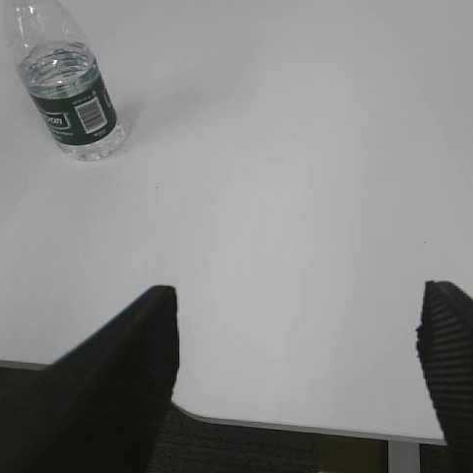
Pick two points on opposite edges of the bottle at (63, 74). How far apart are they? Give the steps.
Real size ≈ 5.6 cm
Edges: (26, 90), (96, 62)
Apparent size = √((96 − 26)² + (90 − 62)²) = 75 px
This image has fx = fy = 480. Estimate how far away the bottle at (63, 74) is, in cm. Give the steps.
Distance from the camera = focal length × real size / apparent size = 480 × 5.6 / 75 = 35.8 cm
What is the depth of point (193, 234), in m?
0.400
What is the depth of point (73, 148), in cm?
42.1
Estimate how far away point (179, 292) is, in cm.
37.1
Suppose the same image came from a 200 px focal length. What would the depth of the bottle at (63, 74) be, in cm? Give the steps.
Distance from the camera = focal length × real size / apparent size = 200 × 5.6 / 75 = 14.9 cm
